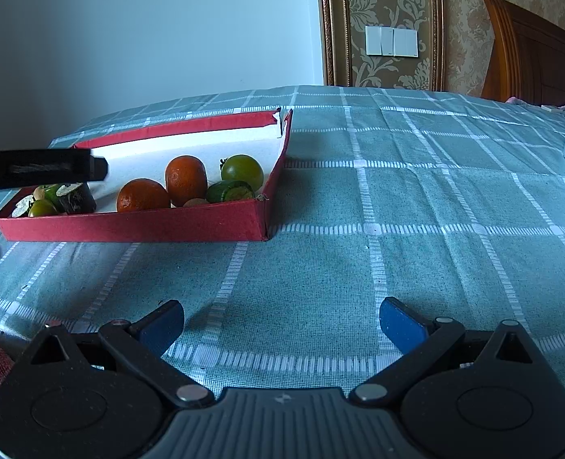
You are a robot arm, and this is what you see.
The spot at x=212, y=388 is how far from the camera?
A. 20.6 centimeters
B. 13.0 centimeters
B. 13.0 centimeters
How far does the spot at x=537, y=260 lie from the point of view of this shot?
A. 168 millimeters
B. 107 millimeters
A. 168 millimeters
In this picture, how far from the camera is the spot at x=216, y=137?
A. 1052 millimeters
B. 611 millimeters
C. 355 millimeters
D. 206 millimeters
C. 355 millimeters
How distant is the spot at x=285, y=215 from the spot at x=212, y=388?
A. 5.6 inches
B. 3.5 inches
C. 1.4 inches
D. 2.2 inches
A. 5.6 inches
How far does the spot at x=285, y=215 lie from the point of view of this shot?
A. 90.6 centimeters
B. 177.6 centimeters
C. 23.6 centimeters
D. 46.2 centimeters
C. 23.6 centimeters
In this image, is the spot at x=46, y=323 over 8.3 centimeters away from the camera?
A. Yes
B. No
A. Yes
